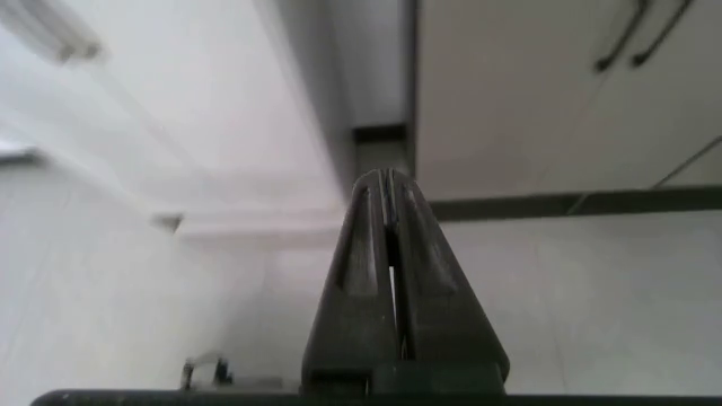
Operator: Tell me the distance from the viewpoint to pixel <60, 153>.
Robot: about 80.9cm
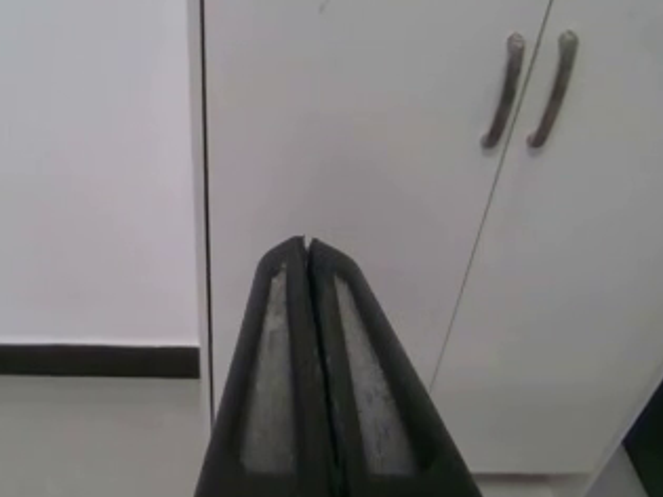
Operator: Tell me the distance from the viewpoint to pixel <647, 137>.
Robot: about 59.8cm
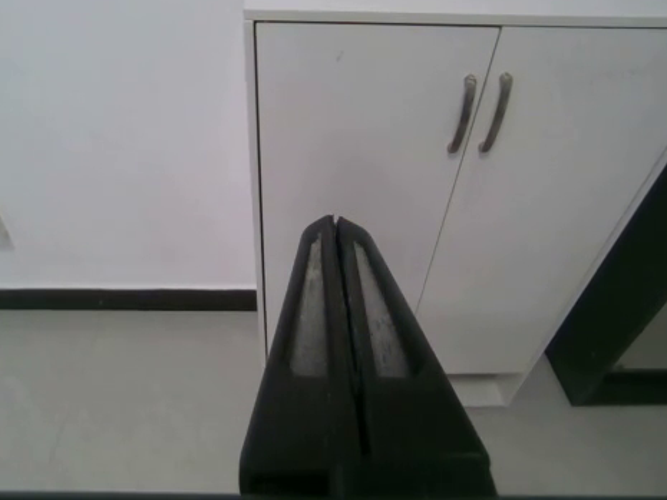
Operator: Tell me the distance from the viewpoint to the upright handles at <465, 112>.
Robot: about 52.6cm
